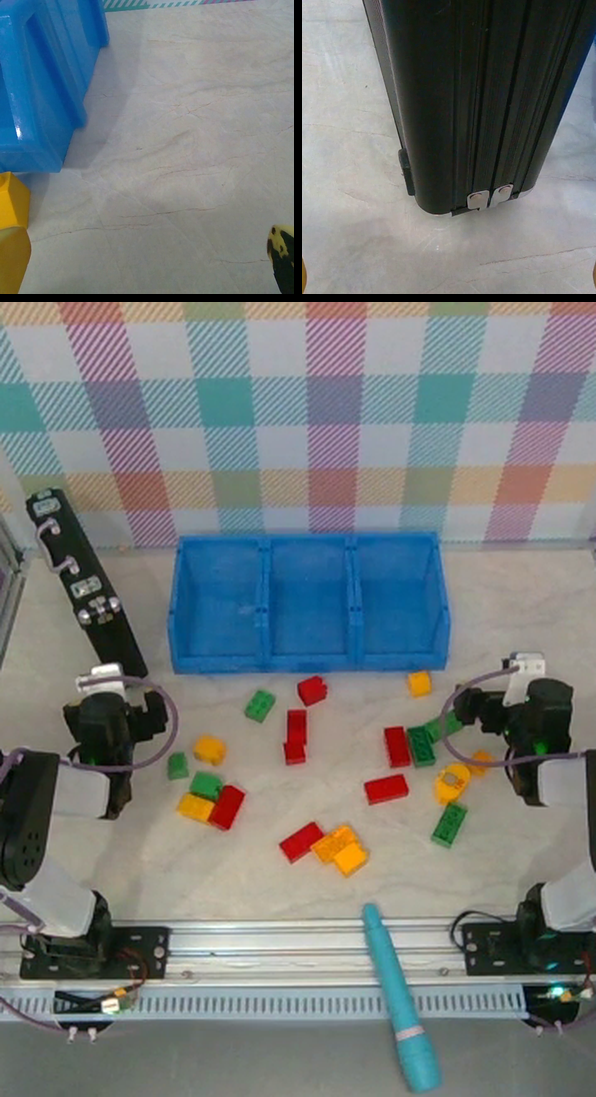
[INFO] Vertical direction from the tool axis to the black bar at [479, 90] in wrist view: up
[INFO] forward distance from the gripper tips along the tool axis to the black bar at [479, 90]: 2cm
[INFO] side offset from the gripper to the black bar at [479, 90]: right by 1cm
